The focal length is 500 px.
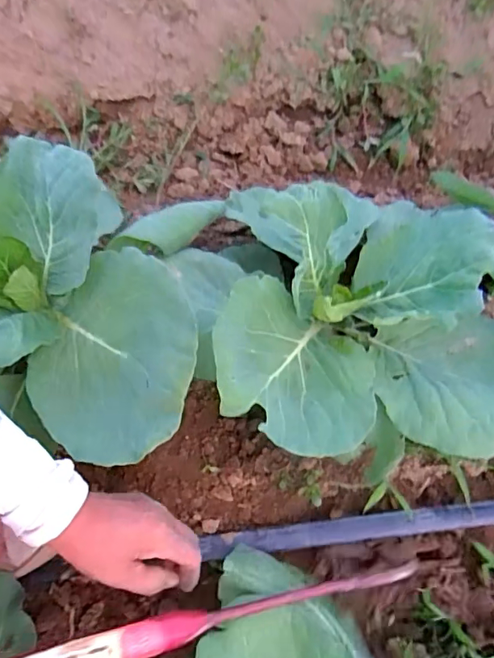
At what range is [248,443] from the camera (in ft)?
1.616

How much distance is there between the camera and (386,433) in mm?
450

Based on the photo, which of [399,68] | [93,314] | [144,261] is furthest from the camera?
[399,68]

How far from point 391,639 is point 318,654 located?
0.346 feet

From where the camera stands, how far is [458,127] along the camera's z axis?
83.2 centimetres

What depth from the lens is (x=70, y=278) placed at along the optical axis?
45.8cm

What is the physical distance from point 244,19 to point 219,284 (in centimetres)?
53.1

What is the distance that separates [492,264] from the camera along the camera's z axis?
17.06 inches

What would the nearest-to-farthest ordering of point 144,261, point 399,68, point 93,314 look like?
point 144,261
point 93,314
point 399,68

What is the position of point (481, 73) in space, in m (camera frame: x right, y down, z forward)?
(0.365, -0.389, 0.812)

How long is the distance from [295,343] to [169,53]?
579 millimetres

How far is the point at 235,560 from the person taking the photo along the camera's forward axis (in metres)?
0.392

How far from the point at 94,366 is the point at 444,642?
41.0cm

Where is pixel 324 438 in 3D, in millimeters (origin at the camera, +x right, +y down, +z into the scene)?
(65, 92, 400)

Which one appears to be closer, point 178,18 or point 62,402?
point 62,402

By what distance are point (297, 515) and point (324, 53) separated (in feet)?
2.244

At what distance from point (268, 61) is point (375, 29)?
0.594 feet

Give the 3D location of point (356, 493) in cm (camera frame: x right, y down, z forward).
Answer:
(11.0, 16.7, 48.1)

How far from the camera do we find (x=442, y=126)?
0.849m

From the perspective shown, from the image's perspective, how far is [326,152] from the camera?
0.805m

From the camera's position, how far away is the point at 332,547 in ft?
1.428

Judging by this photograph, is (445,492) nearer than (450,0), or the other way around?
(445,492)

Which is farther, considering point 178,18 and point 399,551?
point 178,18
